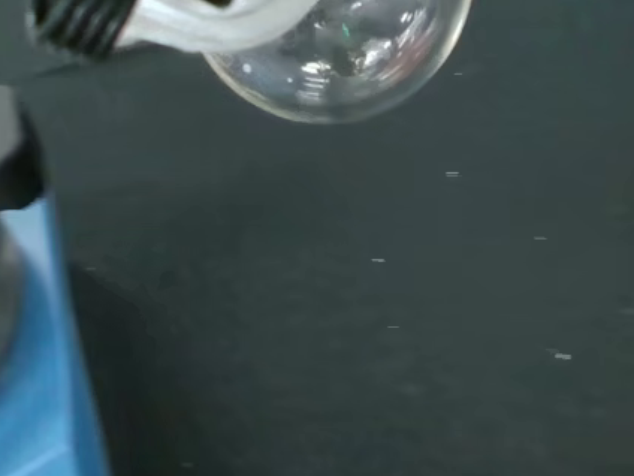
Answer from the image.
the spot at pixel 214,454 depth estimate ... 32 centimetres
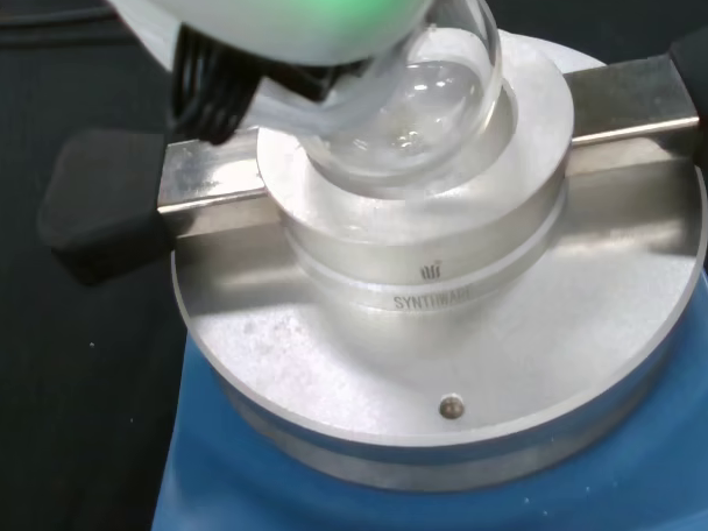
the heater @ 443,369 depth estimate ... 17 centimetres
